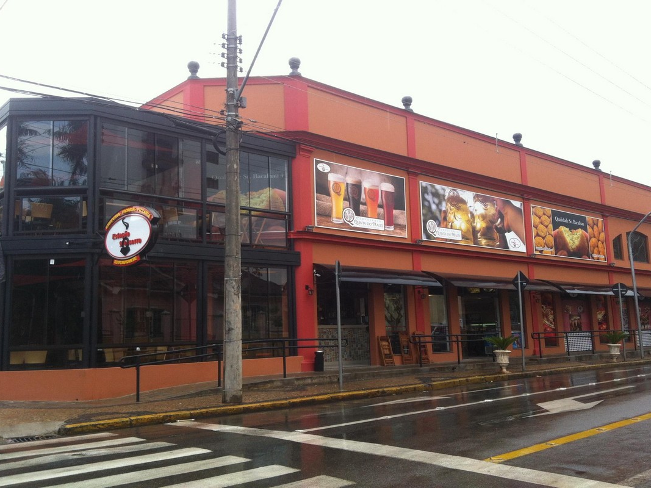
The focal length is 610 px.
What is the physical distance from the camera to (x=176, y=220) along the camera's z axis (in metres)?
16.6

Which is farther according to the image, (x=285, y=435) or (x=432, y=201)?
(x=432, y=201)

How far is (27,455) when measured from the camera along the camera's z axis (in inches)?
323

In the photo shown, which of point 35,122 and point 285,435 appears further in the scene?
point 35,122

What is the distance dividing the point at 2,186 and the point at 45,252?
2556 millimetres

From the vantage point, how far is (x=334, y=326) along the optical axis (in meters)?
19.7

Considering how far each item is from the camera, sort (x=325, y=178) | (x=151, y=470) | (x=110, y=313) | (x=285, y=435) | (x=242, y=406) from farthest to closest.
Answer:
(x=325, y=178), (x=110, y=313), (x=242, y=406), (x=285, y=435), (x=151, y=470)

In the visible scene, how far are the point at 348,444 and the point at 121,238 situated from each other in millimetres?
8134

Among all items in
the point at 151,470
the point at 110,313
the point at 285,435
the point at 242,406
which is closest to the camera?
the point at 151,470

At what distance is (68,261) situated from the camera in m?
14.7

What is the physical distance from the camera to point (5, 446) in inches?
364

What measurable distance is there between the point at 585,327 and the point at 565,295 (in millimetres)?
2615

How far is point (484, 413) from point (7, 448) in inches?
304

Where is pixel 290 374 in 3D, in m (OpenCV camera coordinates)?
(-1.00, 3.68, 17.13)

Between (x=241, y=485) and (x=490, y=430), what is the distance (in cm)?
426

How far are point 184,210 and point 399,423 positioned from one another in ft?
31.0

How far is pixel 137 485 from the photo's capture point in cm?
621

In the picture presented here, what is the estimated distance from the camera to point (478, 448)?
25.1ft

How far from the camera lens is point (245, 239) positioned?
17.9 meters

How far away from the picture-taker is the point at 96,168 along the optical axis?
15.1 metres

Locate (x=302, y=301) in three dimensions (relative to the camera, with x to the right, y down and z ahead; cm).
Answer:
(-71, 176, 1856)

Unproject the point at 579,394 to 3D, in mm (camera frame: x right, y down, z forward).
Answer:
(5508, 3269, 13216)

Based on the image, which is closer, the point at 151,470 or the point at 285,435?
the point at 151,470
